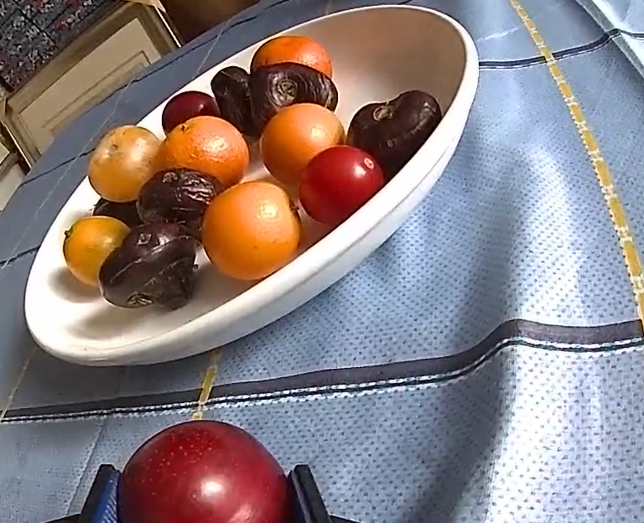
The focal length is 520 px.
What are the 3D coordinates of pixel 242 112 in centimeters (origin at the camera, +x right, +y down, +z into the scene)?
(-3.9, -8.1, 26.9)

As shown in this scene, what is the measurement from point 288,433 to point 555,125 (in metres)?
0.16

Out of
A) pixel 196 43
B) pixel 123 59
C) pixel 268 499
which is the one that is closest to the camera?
pixel 268 499

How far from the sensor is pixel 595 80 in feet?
0.67

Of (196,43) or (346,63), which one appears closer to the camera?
(346,63)

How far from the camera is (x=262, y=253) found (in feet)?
0.59

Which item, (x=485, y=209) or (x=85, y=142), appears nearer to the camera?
(x=485, y=209)

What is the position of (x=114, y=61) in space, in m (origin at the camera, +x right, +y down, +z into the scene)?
(-0.505, -0.542, 1.202)

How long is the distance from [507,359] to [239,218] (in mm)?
100

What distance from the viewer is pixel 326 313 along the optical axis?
7.19 inches

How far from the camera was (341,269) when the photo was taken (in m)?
0.16

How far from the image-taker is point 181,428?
0.11 m

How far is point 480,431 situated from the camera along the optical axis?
125 millimetres

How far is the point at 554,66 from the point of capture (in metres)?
0.23

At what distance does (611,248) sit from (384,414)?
8.9cm

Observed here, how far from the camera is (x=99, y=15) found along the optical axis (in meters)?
1.25

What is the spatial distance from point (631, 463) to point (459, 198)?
0.12 meters

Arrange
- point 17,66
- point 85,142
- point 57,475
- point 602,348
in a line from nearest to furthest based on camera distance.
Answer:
1. point 602,348
2. point 57,475
3. point 85,142
4. point 17,66

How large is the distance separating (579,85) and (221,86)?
7.26 inches

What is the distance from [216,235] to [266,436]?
7.3 centimetres

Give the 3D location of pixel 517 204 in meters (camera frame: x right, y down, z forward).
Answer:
(0.070, -0.022, 0.173)

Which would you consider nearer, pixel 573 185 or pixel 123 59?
pixel 573 185

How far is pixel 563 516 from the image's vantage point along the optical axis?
100mm
